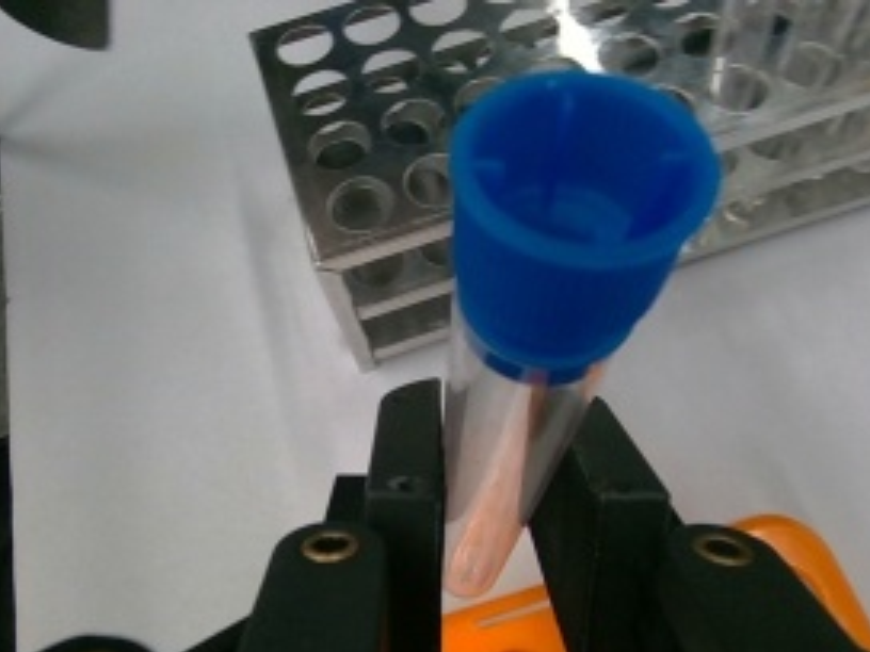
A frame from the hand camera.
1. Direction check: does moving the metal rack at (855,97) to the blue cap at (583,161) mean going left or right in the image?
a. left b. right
a. left
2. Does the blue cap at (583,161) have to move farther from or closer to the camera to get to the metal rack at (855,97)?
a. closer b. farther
b. farther
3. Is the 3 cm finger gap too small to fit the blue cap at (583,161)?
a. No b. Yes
a. No
